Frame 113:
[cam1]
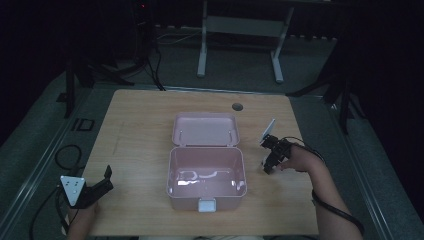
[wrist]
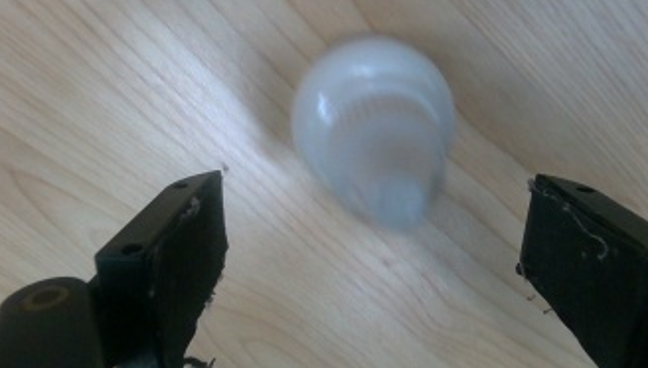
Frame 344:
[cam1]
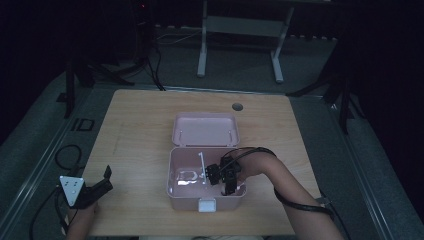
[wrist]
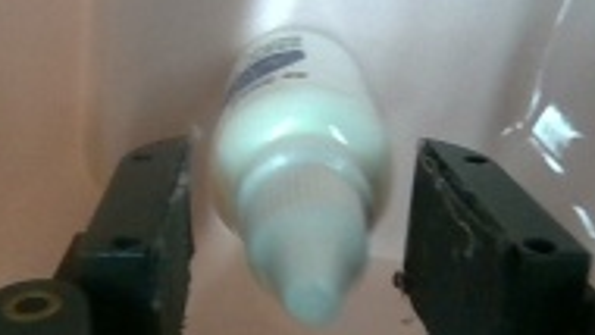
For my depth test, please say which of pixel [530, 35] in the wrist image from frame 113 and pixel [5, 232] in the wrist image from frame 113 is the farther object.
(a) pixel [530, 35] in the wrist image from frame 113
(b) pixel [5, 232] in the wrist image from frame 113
(b)
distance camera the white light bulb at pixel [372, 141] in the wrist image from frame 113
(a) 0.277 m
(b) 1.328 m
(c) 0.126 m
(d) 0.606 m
(c)
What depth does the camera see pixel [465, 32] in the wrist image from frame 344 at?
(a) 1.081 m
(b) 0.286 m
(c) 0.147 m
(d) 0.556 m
(c)
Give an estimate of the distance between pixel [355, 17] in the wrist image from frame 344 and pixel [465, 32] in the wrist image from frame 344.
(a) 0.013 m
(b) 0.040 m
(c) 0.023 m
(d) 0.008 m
(c)
